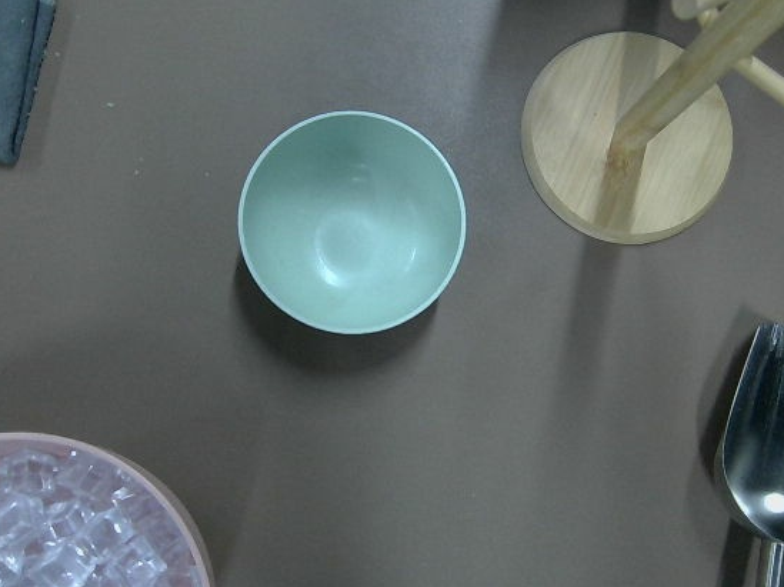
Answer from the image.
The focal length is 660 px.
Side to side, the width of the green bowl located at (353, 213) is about 13.4 centimeters.
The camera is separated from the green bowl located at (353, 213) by 43.8 centimeters.
